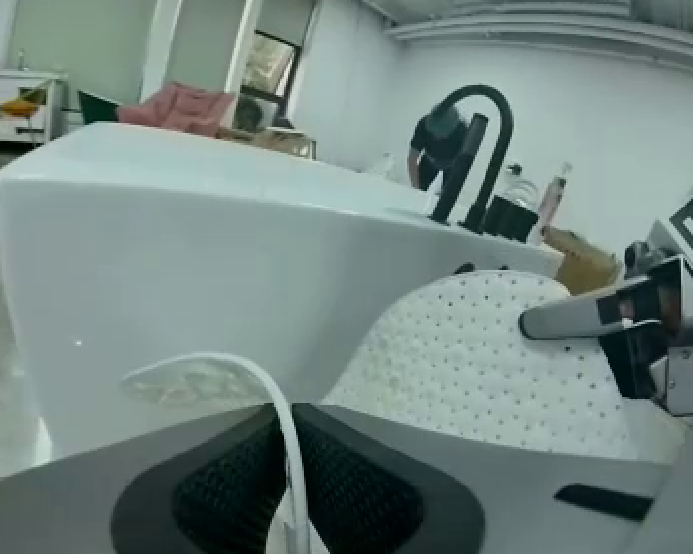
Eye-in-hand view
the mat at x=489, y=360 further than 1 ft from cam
no
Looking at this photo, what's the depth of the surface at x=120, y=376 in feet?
0.9 ft
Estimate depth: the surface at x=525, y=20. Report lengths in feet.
7.4 ft
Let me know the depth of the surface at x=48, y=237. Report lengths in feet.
0.6 ft
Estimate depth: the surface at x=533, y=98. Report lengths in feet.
9.1 ft
